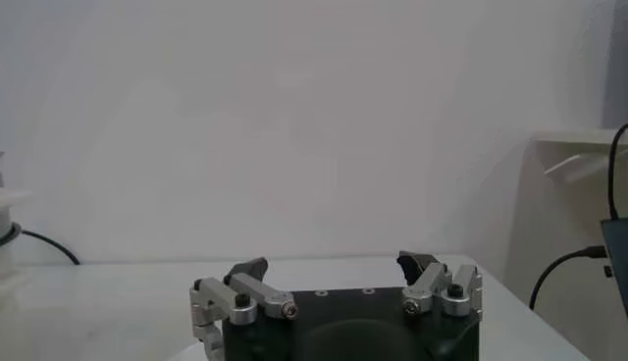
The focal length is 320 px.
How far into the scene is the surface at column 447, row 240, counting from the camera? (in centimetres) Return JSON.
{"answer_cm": 59.5}

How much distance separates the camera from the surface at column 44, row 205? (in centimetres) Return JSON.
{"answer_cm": 57.8}

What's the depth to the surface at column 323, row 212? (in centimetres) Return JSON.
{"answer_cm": 58.6}

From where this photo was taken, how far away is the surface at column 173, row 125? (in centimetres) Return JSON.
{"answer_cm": 55.4}

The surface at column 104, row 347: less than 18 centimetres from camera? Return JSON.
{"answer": false}

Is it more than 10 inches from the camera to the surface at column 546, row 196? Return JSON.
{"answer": true}

